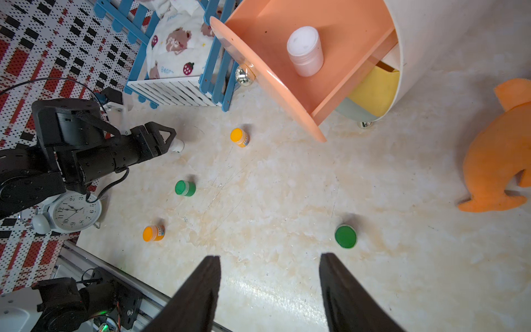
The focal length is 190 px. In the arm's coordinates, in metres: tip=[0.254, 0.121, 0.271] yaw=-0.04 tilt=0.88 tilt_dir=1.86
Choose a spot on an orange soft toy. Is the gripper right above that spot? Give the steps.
Orange soft toy: at (487, 176)
Spot straight below the gripper: (323, 246)
Gap right in the picture ~ 0.219 m
Gap up in the picture ~ 0.085 m
Picture right, in the arm's axes = (cos(yaw), sin(yaw)) = (cos(-0.04), sin(-0.04)) = (0.999, -0.040)
Picture up, in the arm's axes = (-sin(yaw), cos(yaw)) = (0.040, 0.999)
Move = gap right * picture right + gap up * picture up = 0.219 * (0.999, -0.040) + 0.085 * (0.040, 0.999) = (0.222, 0.076) m
New position = tip + move = (0.254, 0.121) + (0.222, 0.076) = (0.476, 0.197) m
Distance to move = sqrt(0.222**2 + 0.076**2) = 0.235 m
Lined up (within 0.02 m)? 0.235 >= 0.02, so no
